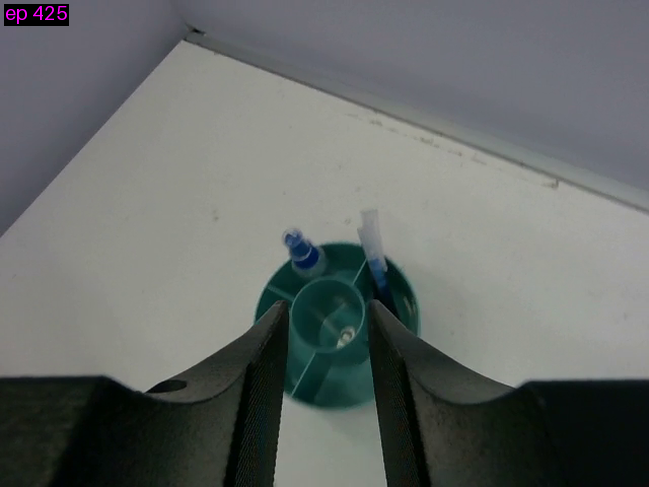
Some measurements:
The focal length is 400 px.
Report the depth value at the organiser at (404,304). 35.3 centimeters
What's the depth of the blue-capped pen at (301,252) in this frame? 32.6 centimeters
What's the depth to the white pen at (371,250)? 34.6 centimeters
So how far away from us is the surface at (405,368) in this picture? 8.5 centimeters
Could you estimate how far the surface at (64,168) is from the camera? 63.8 centimeters
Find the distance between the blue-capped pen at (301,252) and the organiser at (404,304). 10.4 centimeters
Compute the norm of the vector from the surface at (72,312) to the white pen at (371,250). 42.6 centimeters
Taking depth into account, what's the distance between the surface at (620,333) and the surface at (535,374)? 9.1 centimeters
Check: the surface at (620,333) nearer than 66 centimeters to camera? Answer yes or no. yes
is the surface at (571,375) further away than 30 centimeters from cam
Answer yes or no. yes
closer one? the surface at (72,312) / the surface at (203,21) the surface at (72,312)
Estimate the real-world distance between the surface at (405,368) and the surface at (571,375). 37.2 centimeters
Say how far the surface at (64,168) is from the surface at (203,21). 34.2 centimeters
